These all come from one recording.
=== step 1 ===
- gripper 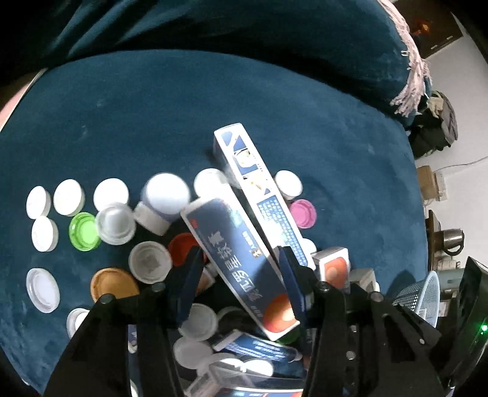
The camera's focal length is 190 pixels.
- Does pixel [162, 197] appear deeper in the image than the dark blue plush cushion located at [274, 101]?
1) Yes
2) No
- 2
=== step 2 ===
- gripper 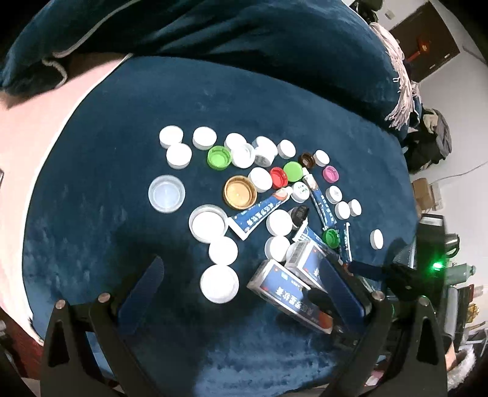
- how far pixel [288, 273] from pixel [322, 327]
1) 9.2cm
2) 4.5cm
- 1
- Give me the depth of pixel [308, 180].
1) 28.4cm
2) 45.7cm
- 1
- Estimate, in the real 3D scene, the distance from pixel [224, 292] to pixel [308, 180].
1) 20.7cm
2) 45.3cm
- 1
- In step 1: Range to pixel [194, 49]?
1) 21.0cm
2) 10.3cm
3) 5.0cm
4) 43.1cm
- 1
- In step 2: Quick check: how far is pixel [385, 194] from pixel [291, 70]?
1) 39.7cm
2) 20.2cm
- 1
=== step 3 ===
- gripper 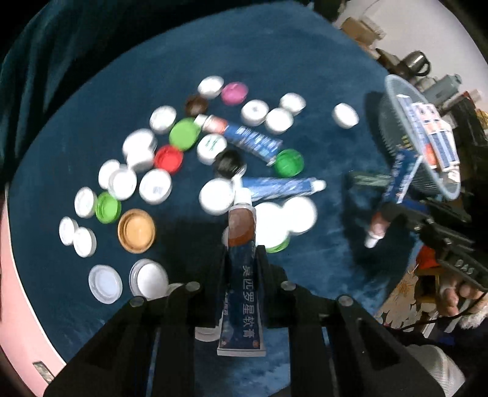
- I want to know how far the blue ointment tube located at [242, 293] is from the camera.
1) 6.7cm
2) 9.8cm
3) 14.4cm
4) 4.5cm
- 2
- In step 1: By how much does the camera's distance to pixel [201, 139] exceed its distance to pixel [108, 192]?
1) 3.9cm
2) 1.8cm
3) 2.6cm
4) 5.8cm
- 4
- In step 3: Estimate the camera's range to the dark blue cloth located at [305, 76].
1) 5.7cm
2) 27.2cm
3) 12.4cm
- 2
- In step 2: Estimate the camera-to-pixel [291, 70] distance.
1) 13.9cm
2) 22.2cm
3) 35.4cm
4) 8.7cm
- 3
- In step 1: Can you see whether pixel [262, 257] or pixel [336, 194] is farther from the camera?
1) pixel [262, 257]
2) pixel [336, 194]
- 2
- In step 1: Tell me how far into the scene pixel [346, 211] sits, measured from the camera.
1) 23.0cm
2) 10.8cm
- 1
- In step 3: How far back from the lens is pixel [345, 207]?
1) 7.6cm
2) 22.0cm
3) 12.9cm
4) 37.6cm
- 2
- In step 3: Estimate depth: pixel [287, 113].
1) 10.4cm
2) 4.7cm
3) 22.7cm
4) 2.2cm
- 3
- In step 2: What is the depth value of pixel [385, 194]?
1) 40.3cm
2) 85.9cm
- 1
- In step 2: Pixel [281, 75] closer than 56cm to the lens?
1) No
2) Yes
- 2
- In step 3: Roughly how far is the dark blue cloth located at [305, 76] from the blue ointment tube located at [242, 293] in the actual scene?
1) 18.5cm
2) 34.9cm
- 2
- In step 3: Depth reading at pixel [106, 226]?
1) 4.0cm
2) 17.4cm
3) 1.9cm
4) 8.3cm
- 2
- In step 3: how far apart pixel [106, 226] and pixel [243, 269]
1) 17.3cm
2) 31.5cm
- 1
